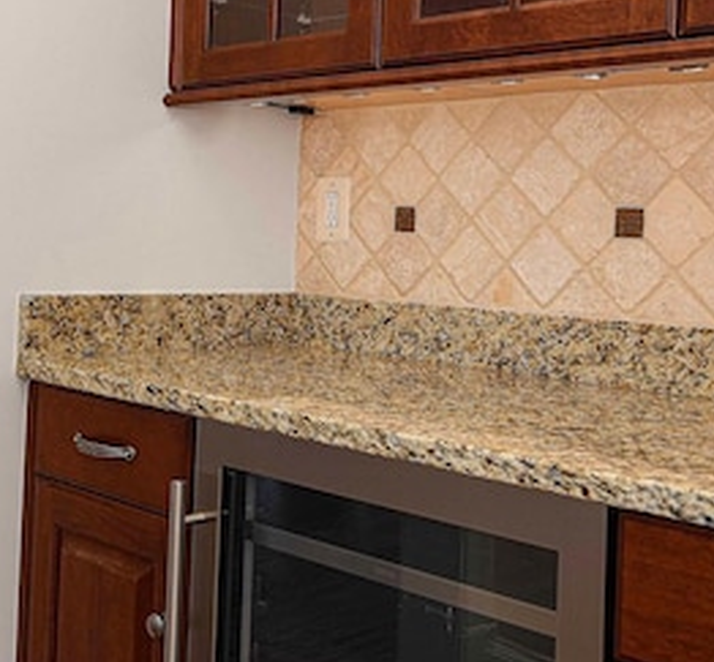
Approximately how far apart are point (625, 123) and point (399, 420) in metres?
0.72

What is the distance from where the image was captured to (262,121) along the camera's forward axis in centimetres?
215

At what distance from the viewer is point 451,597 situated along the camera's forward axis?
4.32 feet

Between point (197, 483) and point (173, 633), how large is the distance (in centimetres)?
20

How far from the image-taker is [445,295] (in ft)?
6.66

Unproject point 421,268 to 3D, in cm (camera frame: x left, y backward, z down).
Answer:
(-11, -206, -12)

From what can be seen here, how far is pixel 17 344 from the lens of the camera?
1762 mm

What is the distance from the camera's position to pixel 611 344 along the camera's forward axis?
1835 mm

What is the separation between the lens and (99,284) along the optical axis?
6.17 feet

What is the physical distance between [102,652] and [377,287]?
2.71ft

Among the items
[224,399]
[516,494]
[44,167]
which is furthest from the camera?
[44,167]

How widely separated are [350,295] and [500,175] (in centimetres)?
38

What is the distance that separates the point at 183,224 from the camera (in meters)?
2.01

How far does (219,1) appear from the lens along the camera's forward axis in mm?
1904

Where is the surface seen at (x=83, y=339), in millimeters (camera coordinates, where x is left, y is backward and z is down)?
(453, -1838, 14)

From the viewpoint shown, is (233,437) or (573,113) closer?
(233,437)

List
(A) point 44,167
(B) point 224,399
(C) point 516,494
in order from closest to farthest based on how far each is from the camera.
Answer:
(C) point 516,494 → (B) point 224,399 → (A) point 44,167

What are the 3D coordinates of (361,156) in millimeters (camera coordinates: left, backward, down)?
(-5, -2141, -330)

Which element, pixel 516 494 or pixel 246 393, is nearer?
pixel 516 494

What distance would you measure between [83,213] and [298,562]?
0.72m

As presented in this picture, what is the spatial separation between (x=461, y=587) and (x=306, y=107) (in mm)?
1120

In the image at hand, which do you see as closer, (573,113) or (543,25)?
(543,25)

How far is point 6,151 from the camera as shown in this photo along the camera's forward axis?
5.61 feet
